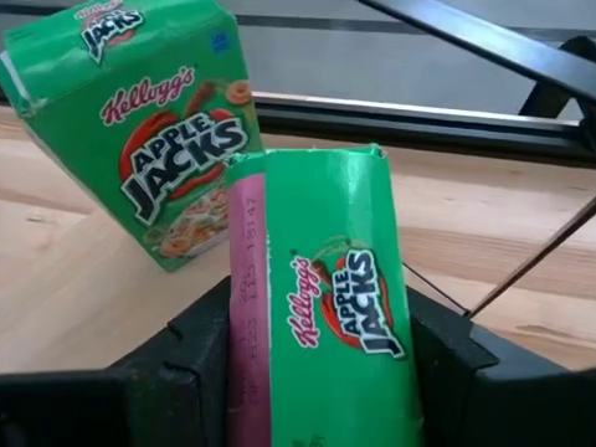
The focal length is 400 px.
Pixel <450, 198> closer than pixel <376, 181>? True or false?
False
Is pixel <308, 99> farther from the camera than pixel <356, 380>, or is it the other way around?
Pixel <308, 99>
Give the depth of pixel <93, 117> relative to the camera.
5.2 inches
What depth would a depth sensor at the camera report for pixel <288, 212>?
3.0 inches
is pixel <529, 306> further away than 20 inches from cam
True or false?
False
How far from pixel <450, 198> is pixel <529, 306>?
3.3 inches
